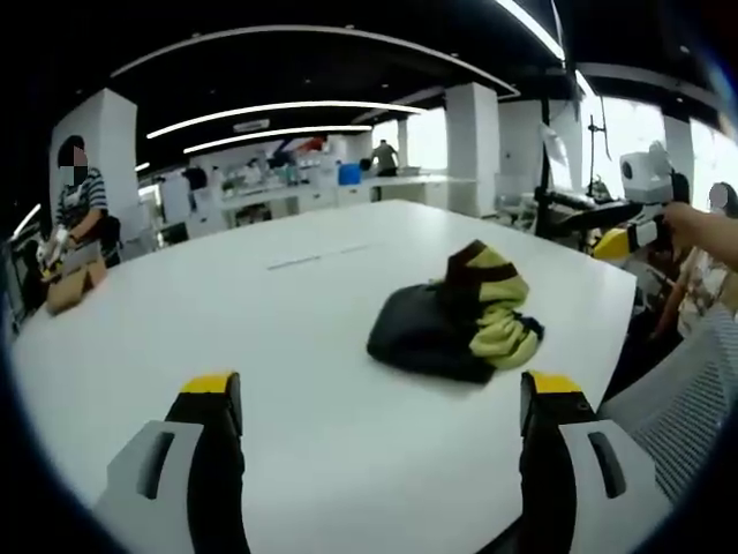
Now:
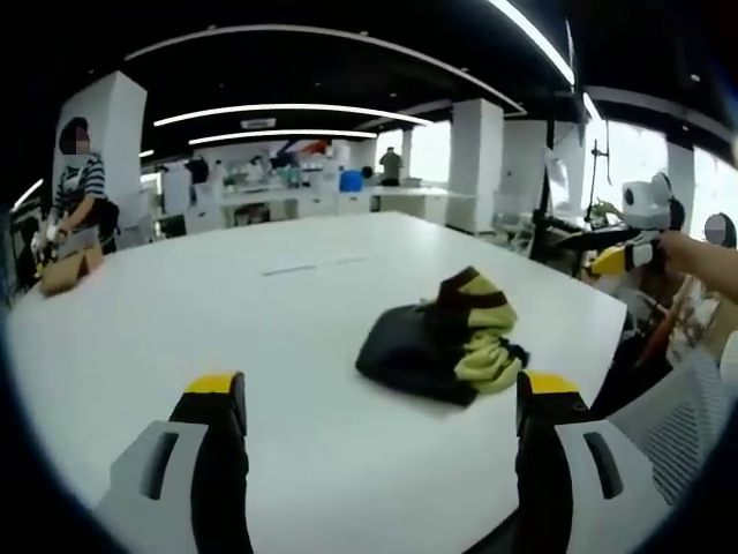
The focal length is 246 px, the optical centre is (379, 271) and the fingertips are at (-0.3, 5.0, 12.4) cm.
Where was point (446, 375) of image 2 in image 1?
[462, 352]
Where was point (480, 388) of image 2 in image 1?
[497, 364]
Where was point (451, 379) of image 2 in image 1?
[467, 355]
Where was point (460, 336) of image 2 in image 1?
[473, 311]
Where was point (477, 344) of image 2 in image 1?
[491, 319]
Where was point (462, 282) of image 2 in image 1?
[470, 256]
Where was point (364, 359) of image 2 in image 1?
[376, 341]
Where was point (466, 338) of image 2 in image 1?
[478, 313]
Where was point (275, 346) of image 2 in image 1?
[281, 338]
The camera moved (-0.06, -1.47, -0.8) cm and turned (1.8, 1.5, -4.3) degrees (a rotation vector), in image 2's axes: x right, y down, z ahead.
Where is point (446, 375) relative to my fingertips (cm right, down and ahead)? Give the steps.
Same point in image 1: (462, 352)
Lens distortion: small
With the camera's turn undone = (462, 352) rotated by (-1.8, -1.5, 4.3) degrees = (449, 366)
Shift in y = 366 − 375 = -9 px, too small to triangulate
Depth ≈ 23.3 cm
Right of the camera ≈ 7.0 cm
Down from the camera ≈ 10.8 cm
From the fingertips = (right, down, depth) − fingertips = (7.0, 10.8, 23.3) − (-0.3, 5.0, 12.4) = (7.3, 5.8, 10.9) cm
Between the fingers? no
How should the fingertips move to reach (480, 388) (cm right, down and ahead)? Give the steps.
Same point in image 1: (497, 364)
Lens distortion: too large to triangulate
Depth ≈ 23.5 cm
Right of the camera ≈ 11.3 cm
Down from the camera ≈ 13.0 cm
From the fingertips = (right, down, depth) − fingertips = (11.3, 13.0, 23.5) − (-0.3, 5.0, 12.4) = (11.6, 8.0, 11.1) cm
Between the fingers? no
